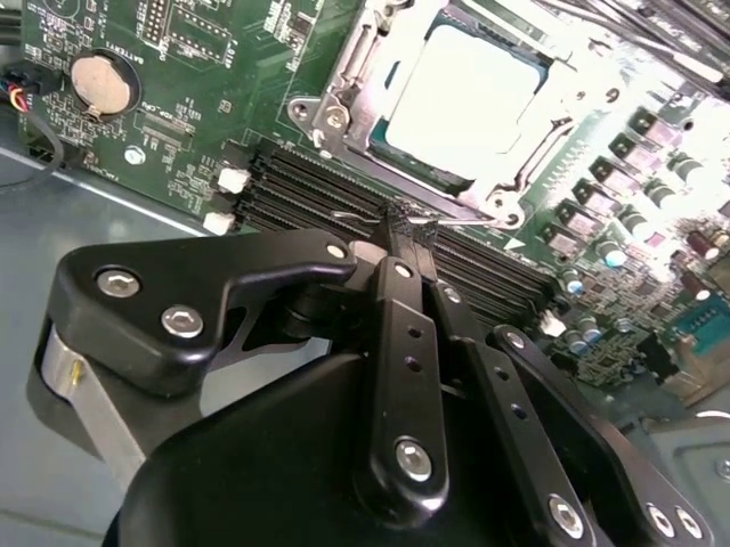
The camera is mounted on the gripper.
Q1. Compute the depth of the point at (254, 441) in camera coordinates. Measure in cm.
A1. 6.3 centimetres

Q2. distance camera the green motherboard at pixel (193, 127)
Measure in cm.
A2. 17.0 centimetres

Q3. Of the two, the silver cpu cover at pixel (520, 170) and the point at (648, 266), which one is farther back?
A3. the point at (648, 266)

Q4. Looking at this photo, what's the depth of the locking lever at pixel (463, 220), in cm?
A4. 18.6 centimetres

